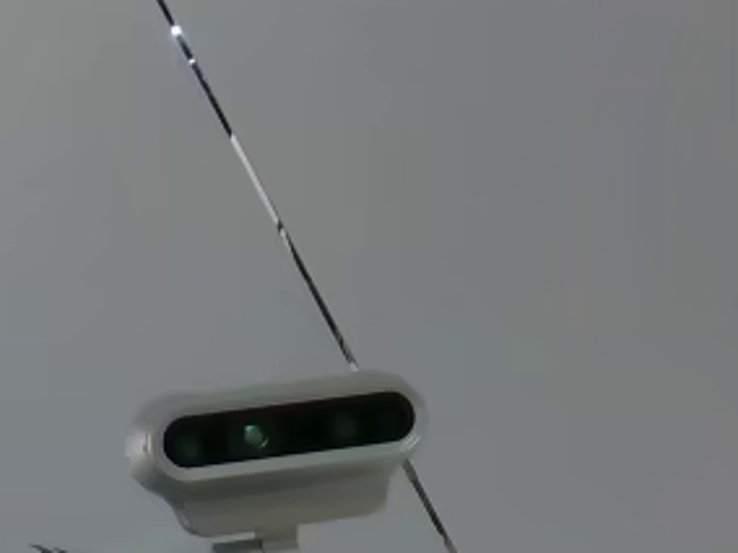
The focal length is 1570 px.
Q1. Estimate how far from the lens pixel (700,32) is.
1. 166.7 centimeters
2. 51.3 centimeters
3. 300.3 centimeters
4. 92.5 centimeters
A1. 4. 92.5 centimeters

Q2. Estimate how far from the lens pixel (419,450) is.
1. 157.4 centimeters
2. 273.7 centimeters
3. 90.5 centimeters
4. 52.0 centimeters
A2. 3. 90.5 centimeters

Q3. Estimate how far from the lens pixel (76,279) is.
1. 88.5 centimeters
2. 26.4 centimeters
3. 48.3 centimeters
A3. 1. 88.5 centimeters

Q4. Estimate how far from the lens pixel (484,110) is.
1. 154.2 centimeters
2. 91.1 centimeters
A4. 2. 91.1 centimeters

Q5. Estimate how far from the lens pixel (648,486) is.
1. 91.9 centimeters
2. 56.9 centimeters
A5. 1. 91.9 centimeters

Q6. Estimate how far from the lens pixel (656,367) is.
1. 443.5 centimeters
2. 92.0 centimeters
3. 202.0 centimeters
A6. 2. 92.0 centimeters

